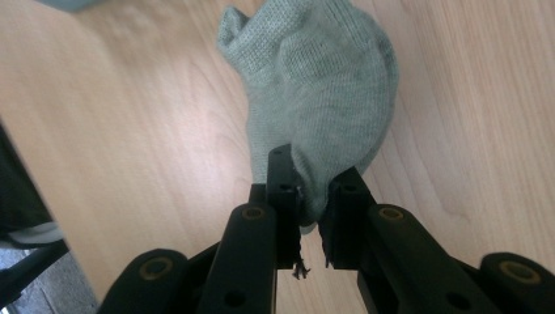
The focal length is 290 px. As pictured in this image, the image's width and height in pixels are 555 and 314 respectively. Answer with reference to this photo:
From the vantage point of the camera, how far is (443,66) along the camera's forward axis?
17.0 cm

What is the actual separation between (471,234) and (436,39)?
0.419 ft

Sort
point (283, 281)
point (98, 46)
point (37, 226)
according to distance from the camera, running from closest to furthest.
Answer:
point (98, 46)
point (283, 281)
point (37, 226)

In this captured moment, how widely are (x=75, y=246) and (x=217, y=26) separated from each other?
0.570ft

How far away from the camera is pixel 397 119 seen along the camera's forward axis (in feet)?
0.57

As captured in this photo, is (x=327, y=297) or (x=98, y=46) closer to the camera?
(x=98, y=46)

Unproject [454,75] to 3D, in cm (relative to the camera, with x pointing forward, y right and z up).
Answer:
(17.0, 10.7, 4.9)

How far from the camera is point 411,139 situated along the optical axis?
17.7 centimetres

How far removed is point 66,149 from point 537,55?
0.969 feet

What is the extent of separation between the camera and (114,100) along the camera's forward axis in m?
0.17

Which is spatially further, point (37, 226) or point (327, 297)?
point (37, 226)

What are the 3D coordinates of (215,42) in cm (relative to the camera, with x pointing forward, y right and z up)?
(16.9, -3.7, 6.8)

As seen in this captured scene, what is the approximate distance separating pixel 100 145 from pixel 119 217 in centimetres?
4.9

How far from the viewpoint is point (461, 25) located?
6.52 inches

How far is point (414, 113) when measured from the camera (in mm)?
175

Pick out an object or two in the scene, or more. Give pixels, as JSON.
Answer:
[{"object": "grey-green sock", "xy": [321, 98]}]

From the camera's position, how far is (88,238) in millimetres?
191

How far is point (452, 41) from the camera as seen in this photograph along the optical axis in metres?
0.17
